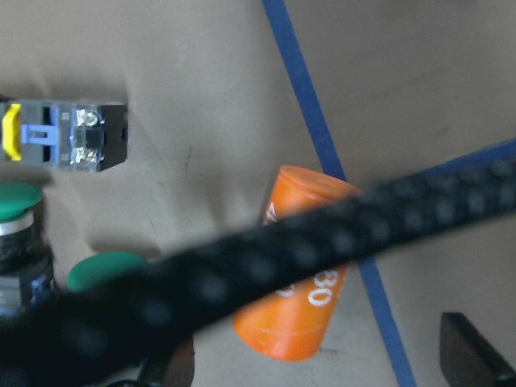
1. In the picture, if the domed green cap at (18, 196) slid a little to the right, would the sideways gap between the domed green cap at (18, 196) and the smooth orange cylinder at (284, 325) widen?
no
2. If the picture were rotated 90 degrees to the right, would the smooth orange cylinder at (284, 325) sit above or below the domed green cap at (18, 196)?
below
